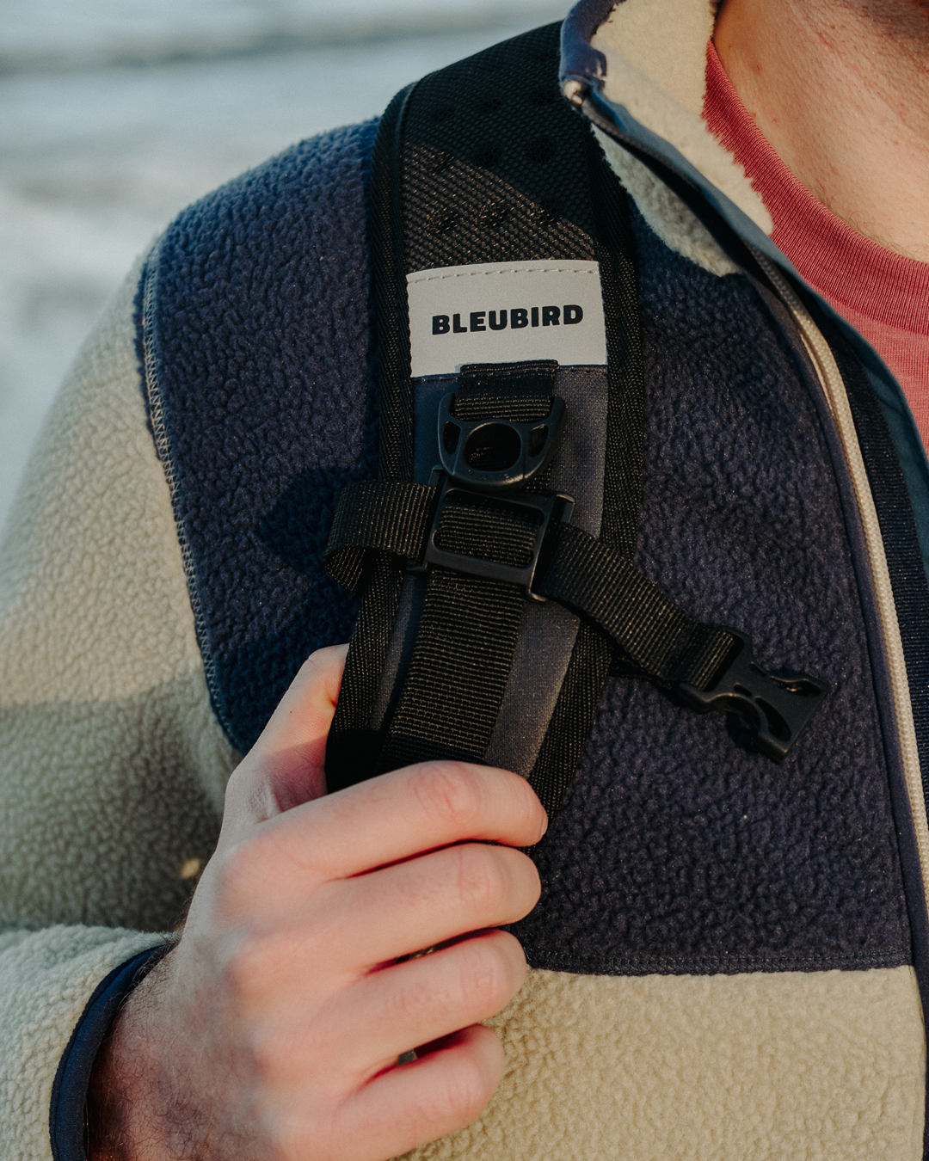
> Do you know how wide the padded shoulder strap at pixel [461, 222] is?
69 mm
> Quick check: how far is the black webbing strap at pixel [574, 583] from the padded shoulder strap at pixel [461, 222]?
Best guess: 113 mm.
